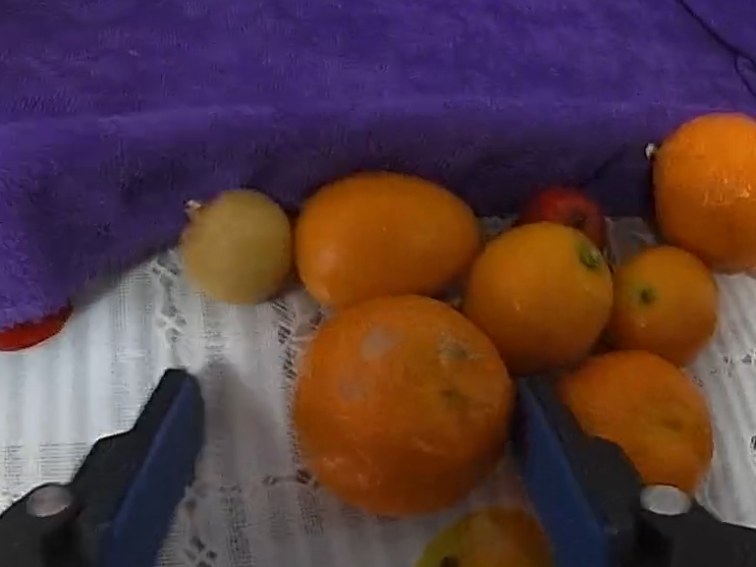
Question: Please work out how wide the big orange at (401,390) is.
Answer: ~4.0 cm

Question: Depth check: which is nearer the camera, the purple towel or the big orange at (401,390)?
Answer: the big orange

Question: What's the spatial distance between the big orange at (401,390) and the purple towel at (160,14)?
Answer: ~14.6 cm

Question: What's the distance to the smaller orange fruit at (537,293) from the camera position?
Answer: ~12.1 cm

